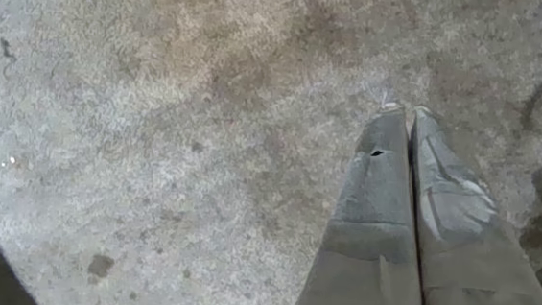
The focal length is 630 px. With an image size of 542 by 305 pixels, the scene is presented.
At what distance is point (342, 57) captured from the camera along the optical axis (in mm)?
471

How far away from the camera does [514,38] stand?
0.447 m

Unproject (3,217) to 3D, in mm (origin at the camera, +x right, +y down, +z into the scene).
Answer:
(-220, 54, 547)

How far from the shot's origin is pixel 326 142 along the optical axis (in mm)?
488

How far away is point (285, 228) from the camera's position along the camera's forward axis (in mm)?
510

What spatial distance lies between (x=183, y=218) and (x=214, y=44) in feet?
0.472

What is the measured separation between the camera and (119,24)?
493mm

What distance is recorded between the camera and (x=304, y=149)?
1.614 ft

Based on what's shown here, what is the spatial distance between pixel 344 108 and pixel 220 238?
14.9cm

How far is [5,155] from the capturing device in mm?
534

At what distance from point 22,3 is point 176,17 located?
0.393ft

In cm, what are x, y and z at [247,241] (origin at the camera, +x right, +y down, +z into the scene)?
(-1.8, 7.3, 51.7)

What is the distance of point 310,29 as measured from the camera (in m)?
0.470

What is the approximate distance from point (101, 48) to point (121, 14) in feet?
0.102

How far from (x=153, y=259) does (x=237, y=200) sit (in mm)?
90

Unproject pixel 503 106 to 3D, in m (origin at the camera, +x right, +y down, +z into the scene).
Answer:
(0.178, -0.035, 0.460)

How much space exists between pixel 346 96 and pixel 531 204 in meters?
0.171

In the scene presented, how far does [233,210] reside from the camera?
0.513 meters

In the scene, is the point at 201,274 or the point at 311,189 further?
the point at 201,274
